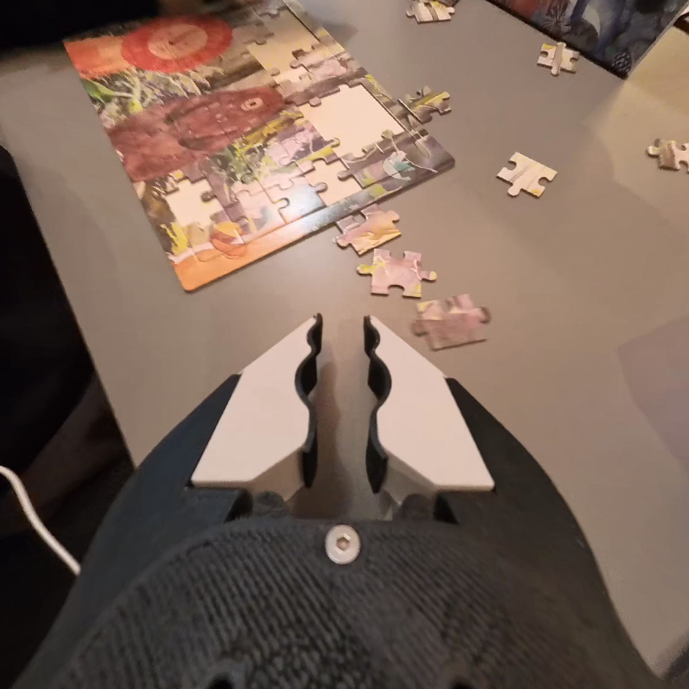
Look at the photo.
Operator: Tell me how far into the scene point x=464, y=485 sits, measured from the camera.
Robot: 6.3 centimetres
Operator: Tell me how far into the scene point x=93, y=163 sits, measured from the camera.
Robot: 21.6 centimetres
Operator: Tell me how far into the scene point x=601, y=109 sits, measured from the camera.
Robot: 24.3 centimetres
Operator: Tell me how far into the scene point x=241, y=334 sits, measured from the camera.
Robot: 17.2 centimetres
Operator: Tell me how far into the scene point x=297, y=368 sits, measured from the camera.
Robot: 9.7 centimetres
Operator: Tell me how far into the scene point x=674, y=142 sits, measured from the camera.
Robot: 22.7 centimetres
